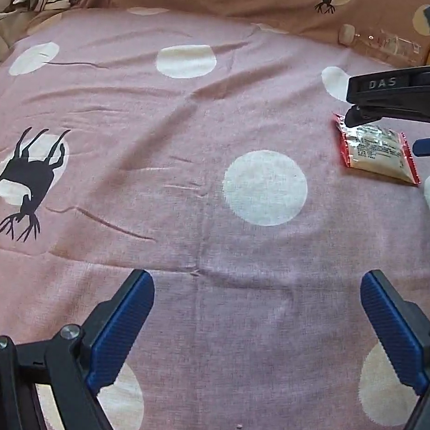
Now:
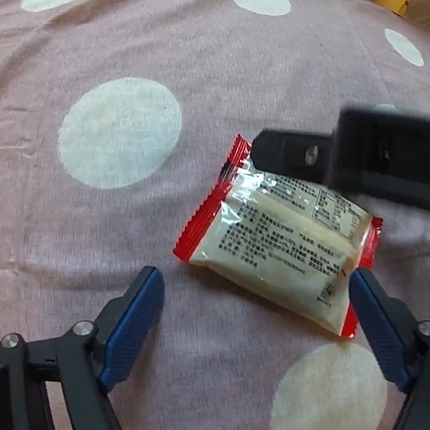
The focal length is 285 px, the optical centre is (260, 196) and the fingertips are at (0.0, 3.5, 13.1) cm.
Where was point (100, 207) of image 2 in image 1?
[259, 237]
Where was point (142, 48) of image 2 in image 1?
[271, 128]
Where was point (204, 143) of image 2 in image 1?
[322, 202]
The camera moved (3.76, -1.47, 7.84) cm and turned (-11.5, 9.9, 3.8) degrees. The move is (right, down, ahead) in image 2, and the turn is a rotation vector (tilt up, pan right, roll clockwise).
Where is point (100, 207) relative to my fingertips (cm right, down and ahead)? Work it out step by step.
Same point in image 1: (259, 237)
Lens distortion: too large to triangulate
Depth ~ 11.1 cm
Right of the camera ~ -7.1 cm
Down from the camera ~ 0.5 cm
From the fingertips = (right, down, depth) - fingertips = (-7.1, 0.5, 11.1) - (0.0, 3.5, 13.1) = (-7.1, -3.0, -2.0) cm
Would closing now pinch that exact spot? no
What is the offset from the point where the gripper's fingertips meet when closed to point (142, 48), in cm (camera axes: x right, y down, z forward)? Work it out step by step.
Same point in image 1: (271, 128)
Lens distortion: too large to triangulate
Depth ~ 15.1 cm
Right of the camera ~ -7.5 cm
Down from the camera ~ -9.4 cm
From the fingertips = (right, down, depth) - fingertips = (-7.5, -9.4, 15.1) - (0.0, 3.5, 13.1) = (-7.5, -12.9, 2.0) cm
Would closing now pinch that exact spot? no
